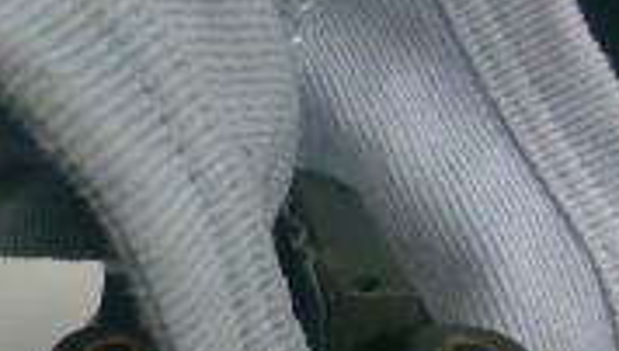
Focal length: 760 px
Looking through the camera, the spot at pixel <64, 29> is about 7.0 centimetres away.
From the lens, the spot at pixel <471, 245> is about 10.5 centimetres away.
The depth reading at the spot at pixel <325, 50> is 10.5 centimetres.
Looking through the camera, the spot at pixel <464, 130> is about 10.4 centimetres away.
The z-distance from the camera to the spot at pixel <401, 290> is 8.4 centimetres.
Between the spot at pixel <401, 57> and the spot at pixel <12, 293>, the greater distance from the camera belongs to the spot at pixel <12, 293>.
